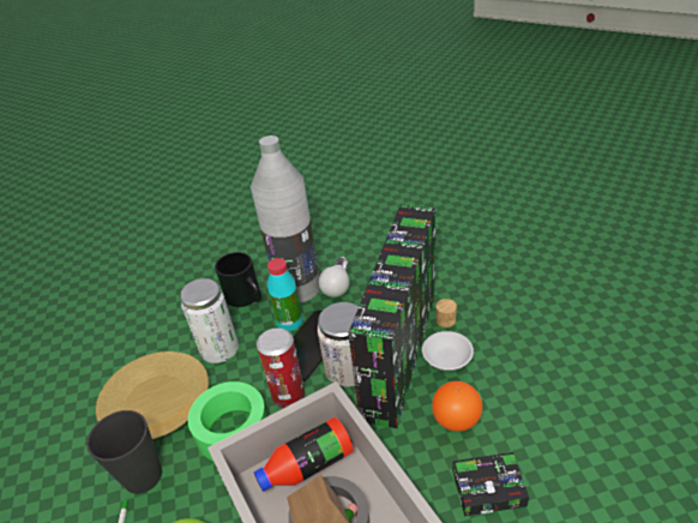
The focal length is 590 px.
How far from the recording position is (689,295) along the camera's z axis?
103.1 cm

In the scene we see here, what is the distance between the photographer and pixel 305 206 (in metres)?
1.00

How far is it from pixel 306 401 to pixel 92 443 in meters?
0.29

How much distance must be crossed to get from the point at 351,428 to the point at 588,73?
1.39 metres

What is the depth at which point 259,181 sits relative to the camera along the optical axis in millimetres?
962

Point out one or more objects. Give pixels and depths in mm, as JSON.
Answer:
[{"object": "mug", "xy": [238, 284], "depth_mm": 1076}]

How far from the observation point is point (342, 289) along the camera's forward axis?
1080 mm

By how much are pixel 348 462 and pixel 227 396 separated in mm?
214

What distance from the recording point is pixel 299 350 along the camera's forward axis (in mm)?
1002

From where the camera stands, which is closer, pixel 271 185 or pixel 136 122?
pixel 271 185

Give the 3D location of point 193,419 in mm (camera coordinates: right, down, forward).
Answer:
(-228, 232, 863)

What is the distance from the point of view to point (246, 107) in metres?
1.77

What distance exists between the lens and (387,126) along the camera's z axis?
1.61 m

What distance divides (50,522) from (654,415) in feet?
2.86

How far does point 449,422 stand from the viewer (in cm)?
82.9

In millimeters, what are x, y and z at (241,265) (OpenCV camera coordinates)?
(-204, 9, 1130)
